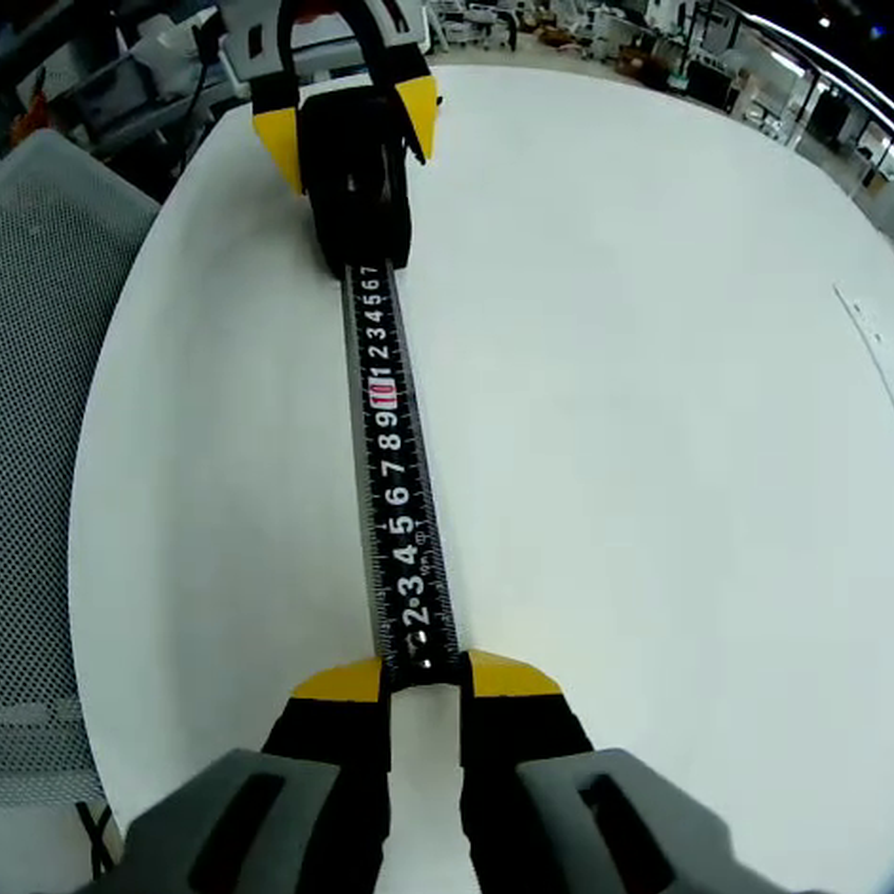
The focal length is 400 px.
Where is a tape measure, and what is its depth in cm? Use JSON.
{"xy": [405, 558], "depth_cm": 12.6}
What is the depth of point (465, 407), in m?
0.153
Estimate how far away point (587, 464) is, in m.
0.144
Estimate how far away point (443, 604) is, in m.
0.121
